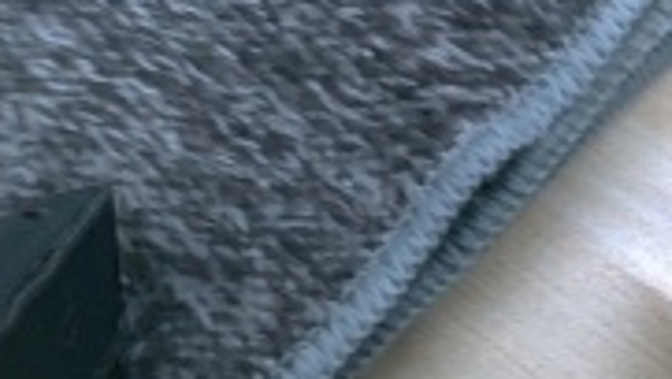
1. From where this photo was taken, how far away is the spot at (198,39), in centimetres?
approx. 10.8 cm
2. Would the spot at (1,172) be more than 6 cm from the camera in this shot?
yes
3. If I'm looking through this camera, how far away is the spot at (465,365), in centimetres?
approx. 10.6 cm
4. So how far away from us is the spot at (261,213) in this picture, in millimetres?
approx. 98 mm
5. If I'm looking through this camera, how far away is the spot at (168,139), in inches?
approx. 3.8 in
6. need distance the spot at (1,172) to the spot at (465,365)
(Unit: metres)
approx. 0.062 m
